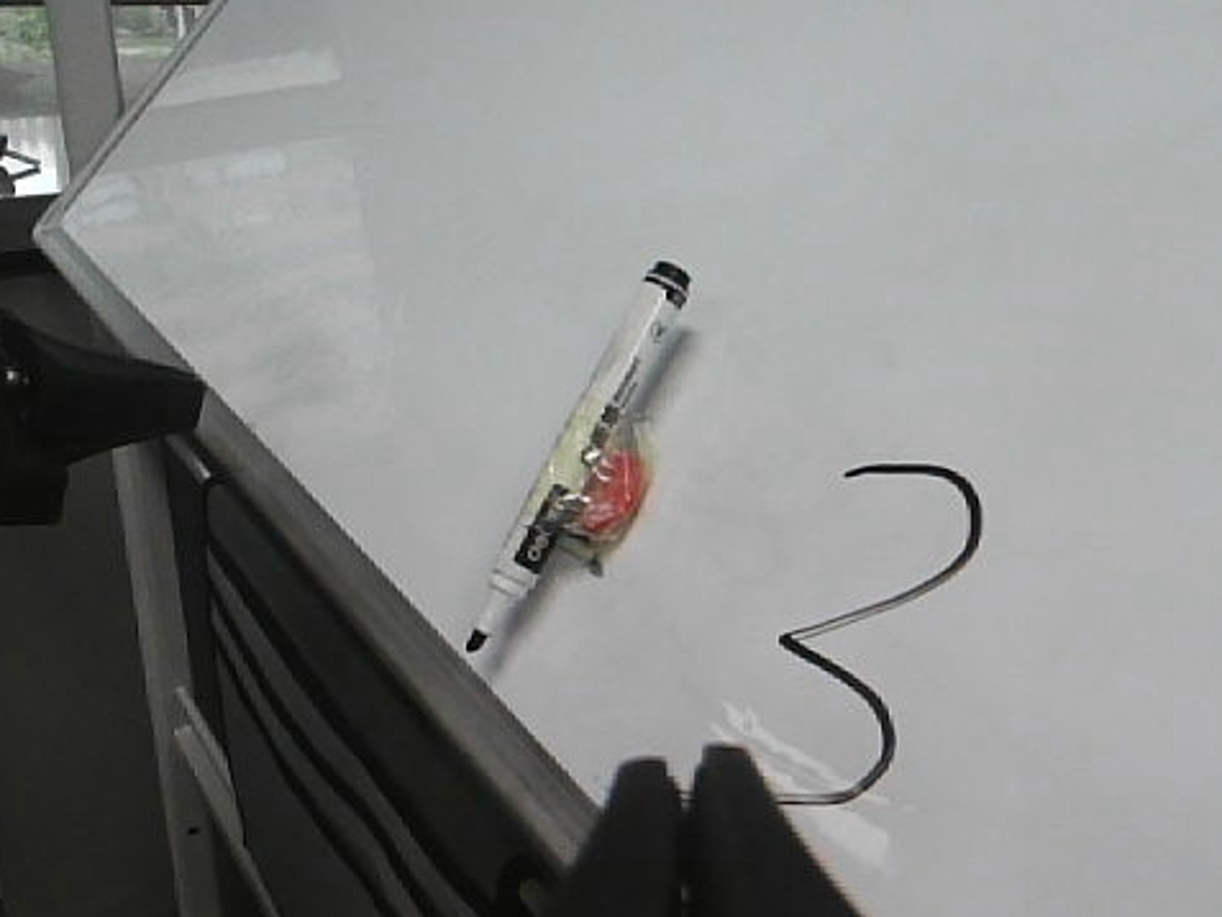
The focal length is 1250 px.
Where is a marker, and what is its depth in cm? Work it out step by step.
Location: (626, 365)
Edge pixels: (474, 651), (678, 269)
Size in the image = √((678 − 474)² + (651 − 269)²) = 433 px
Actual size ≈ 14.0 cm
Distance from the camera = focal length × actual size ÷ size in the image = 1250 × 14.0 ÷ 433 = 40.4 cm
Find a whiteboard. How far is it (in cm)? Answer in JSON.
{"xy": [1100, 216], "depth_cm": 35.3}
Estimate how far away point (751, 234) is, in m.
0.433
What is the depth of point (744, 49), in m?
0.481
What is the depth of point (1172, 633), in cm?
28.9
